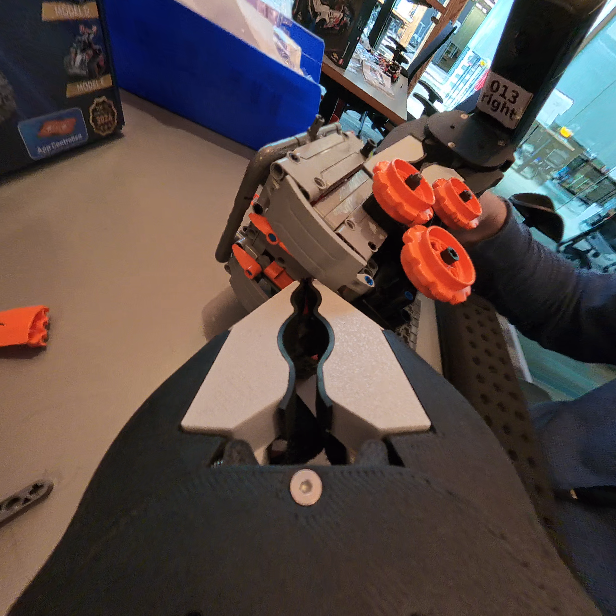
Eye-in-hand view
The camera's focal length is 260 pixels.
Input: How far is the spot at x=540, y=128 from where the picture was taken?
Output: 3973 mm
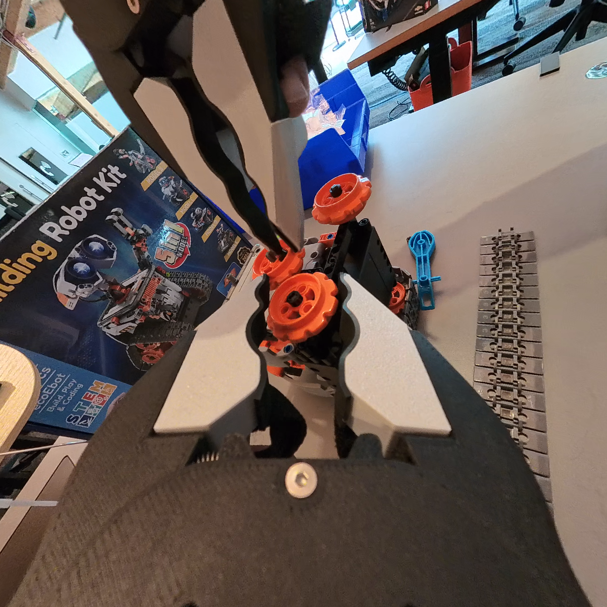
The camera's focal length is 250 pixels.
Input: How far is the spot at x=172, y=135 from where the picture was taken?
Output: 127 mm
